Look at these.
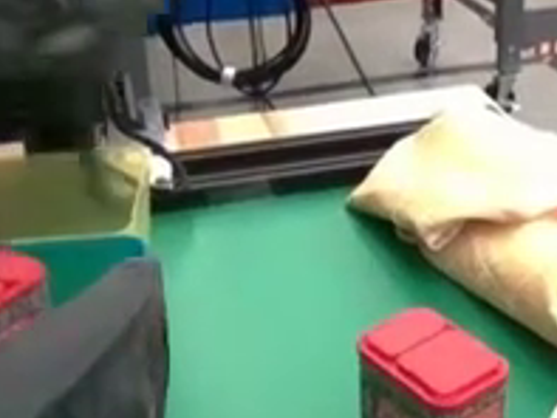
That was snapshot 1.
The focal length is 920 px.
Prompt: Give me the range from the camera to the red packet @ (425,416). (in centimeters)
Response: 41.8

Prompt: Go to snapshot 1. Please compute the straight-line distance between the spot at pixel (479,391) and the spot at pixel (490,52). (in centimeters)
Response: 299.5

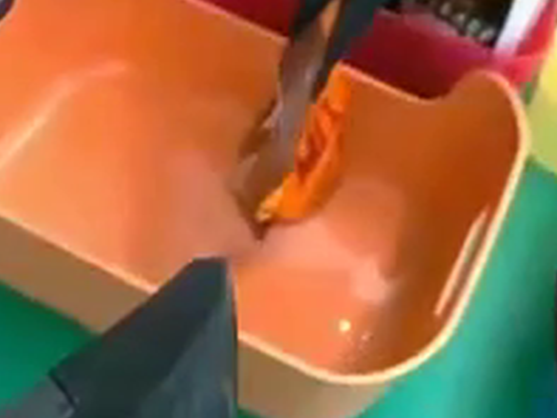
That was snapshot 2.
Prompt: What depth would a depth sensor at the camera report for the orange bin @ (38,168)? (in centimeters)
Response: 37.6

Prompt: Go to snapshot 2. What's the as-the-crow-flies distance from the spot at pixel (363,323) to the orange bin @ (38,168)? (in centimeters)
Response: 14.6

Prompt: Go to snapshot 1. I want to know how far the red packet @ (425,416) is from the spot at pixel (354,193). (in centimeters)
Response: 30.9

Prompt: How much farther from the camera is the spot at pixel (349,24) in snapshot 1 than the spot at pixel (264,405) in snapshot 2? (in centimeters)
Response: 324.5

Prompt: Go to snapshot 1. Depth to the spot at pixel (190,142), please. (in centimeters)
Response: 81.9

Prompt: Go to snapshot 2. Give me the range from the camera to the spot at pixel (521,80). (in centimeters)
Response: 37.0

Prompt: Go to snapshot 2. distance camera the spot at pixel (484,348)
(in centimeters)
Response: 36.0

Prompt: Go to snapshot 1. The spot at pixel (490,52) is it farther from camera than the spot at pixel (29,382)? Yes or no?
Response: yes

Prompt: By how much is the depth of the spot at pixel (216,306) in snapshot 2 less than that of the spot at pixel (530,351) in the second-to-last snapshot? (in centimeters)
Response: 46.6

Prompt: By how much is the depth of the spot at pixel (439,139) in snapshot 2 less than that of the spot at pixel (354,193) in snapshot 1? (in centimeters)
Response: 36.0

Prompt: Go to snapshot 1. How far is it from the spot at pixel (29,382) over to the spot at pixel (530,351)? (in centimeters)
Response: 51.9

